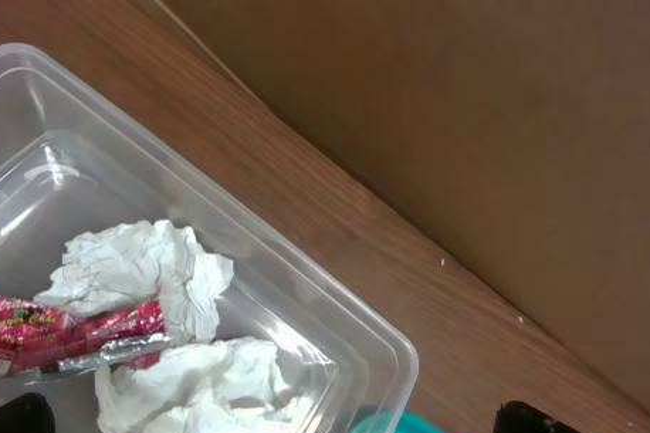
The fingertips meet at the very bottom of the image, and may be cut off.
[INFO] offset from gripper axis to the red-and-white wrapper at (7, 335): Left 0.169 m, then down 0.099 m
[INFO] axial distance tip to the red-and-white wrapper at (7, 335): 0.166 m
